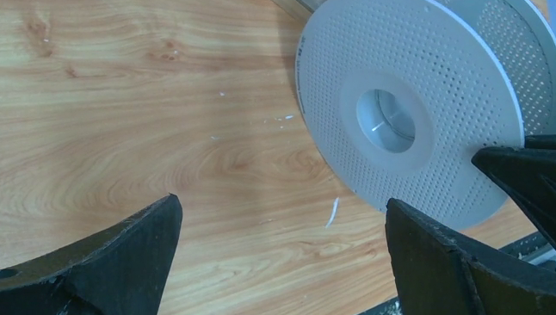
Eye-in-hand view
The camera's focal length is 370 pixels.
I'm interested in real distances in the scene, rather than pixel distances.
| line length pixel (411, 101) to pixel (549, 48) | 0.091 m |
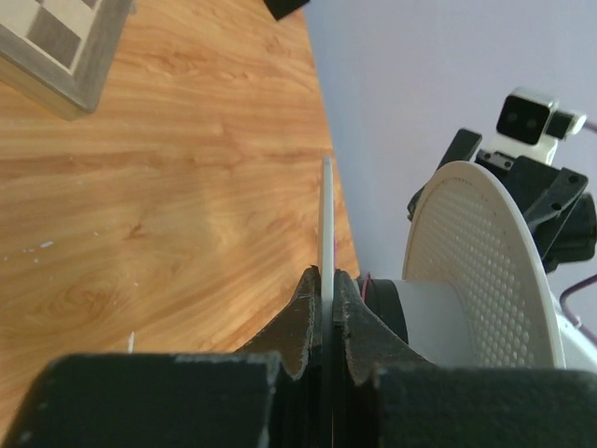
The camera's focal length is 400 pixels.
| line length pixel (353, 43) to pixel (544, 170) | 0.595 m |
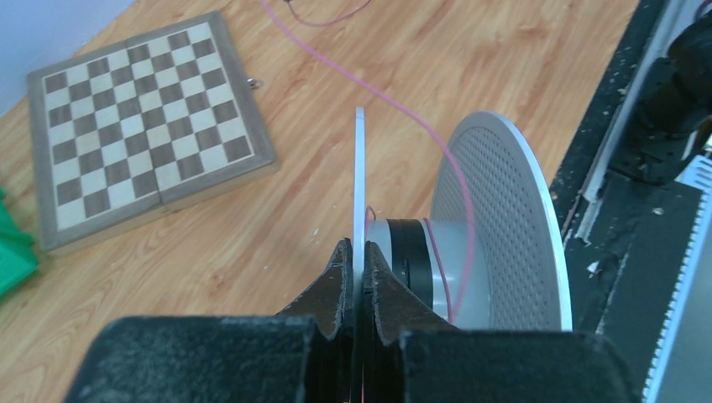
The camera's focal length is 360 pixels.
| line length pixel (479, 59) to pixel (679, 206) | 0.308 m |
